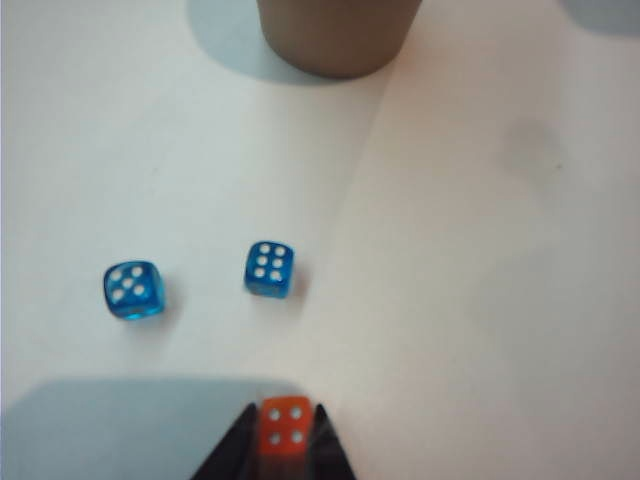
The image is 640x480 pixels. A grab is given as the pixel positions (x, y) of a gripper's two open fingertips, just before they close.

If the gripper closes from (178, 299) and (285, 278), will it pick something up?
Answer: No

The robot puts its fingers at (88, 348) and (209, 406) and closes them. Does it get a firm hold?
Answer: No

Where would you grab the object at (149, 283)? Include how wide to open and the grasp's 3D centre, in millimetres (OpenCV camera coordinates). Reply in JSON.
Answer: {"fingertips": [[80, 350], [196, 247]], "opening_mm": 37, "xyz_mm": [-48, 14, 118]}

